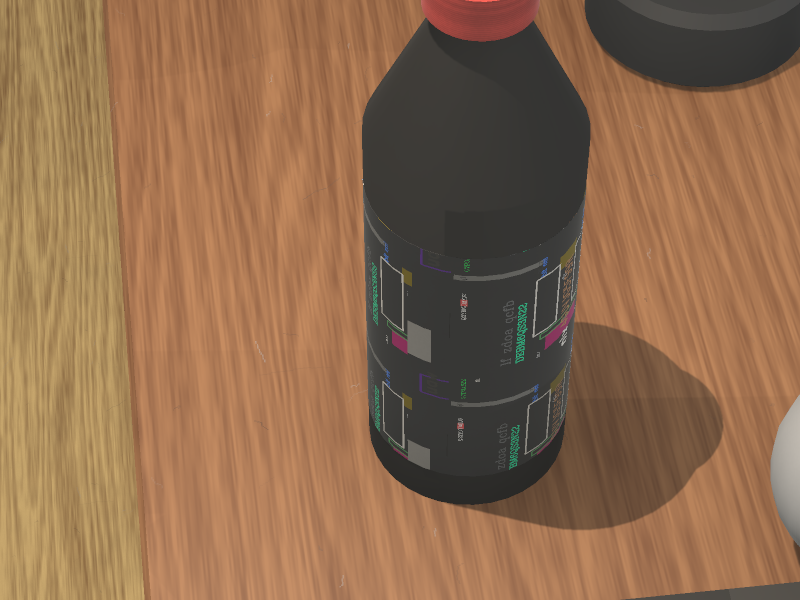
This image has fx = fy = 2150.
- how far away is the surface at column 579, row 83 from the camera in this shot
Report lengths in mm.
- approximately 776 millimeters
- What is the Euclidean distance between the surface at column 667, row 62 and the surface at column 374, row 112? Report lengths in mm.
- approximately 223 millimeters
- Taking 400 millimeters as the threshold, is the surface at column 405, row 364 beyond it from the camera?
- yes
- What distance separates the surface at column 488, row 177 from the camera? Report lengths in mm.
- approximately 552 millimeters
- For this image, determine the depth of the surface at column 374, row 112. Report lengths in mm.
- approximately 569 millimeters
